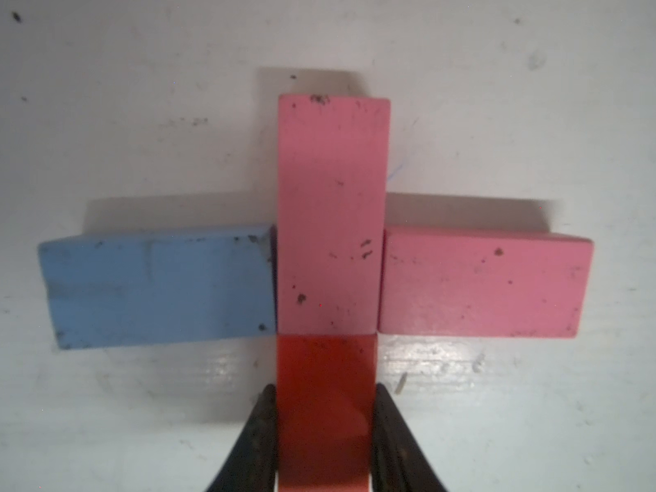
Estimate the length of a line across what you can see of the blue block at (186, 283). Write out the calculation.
Physical span ≈ 5.9 cm
Opposite edges: (47, 293), (274, 278)
Span in pixels = √((274 − 47)² + (293 − 278)²) = 227 px
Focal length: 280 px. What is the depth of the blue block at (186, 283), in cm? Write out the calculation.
Distance = focal length × physical span ÷ span in pixels = 280 × 5.9 ÷ 227 = 7.3 cm
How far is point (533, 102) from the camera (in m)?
0.08
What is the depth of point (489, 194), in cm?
8.6
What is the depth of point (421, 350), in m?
0.10
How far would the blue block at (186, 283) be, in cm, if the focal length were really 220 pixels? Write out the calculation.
Distance = focal length × physical span ÷ span in pixels = 220 × 5.9 ÷ 227 = 5.7 cm
